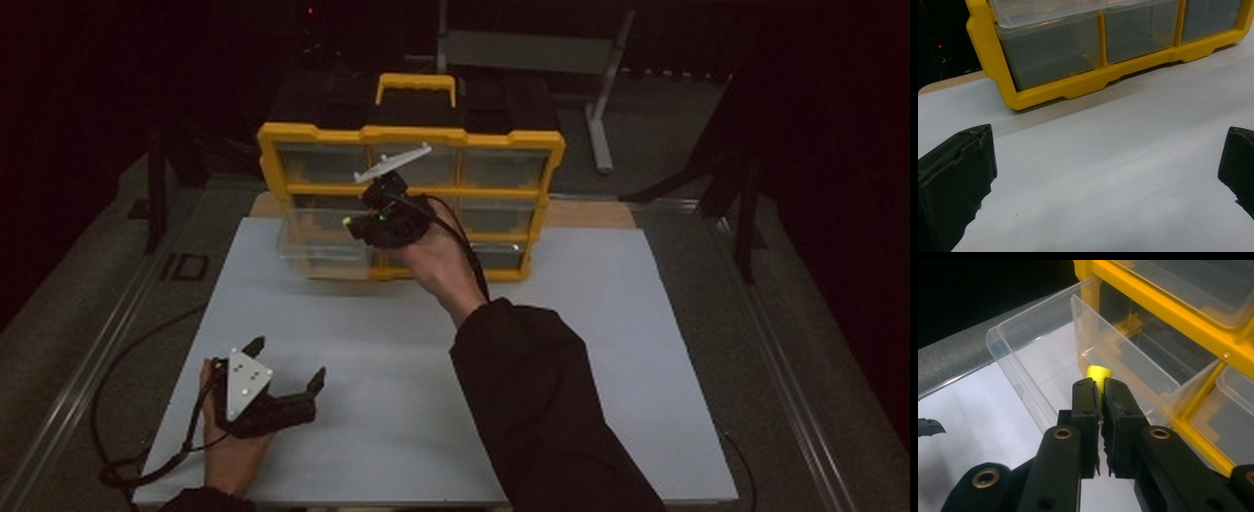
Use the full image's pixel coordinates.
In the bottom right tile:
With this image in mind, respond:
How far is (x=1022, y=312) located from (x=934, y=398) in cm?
29.0

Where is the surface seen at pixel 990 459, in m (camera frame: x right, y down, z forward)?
(-0.131, 0.100, 0.307)

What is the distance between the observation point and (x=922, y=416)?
34.6 centimetres

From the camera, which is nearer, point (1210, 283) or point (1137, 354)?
point (1210, 283)

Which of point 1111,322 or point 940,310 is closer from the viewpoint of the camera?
point 1111,322

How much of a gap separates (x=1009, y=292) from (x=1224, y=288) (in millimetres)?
1230

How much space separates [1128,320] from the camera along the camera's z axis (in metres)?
0.261

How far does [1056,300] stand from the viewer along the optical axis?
18.0cm

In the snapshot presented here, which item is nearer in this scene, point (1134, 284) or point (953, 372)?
point (1134, 284)

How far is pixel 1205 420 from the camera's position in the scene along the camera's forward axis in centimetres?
17.8

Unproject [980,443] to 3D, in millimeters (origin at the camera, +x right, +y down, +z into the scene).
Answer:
(-152, 82, 320)

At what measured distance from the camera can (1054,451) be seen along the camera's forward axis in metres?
0.062

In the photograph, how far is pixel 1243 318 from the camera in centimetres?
11.6

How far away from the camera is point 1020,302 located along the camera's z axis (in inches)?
49.22

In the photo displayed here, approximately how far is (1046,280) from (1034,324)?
1.189m

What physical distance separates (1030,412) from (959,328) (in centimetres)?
125.2

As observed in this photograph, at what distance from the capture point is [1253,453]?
0.158m
